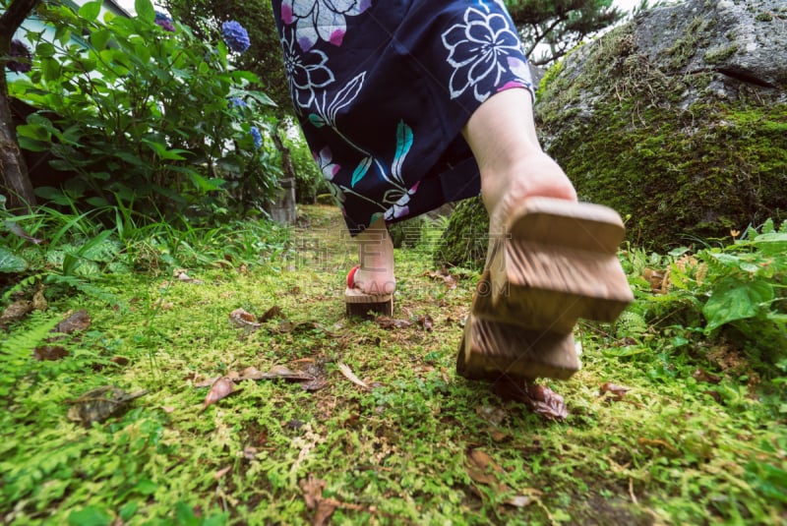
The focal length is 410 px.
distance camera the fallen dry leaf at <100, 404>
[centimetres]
~40.0 centimetres.
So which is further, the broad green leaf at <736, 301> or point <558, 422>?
The broad green leaf at <736, 301>.
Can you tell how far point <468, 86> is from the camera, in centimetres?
~47.2 centimetres.
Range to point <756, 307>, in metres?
~0.479 metres.
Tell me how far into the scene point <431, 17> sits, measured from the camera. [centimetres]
~51.5 centimetres.
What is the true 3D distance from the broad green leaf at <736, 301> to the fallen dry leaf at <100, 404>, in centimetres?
~71.7 centimetres.
